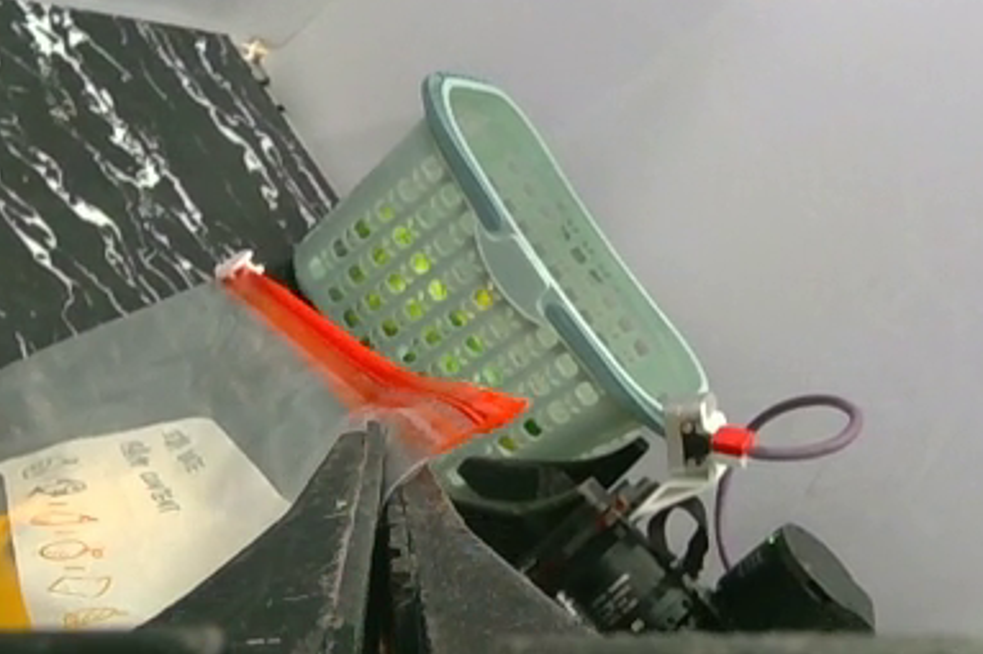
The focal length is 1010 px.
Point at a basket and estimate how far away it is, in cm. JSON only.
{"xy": [465, 260], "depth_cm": 63.2}
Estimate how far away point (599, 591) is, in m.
0.554
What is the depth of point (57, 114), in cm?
62.7
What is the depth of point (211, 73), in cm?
83.0
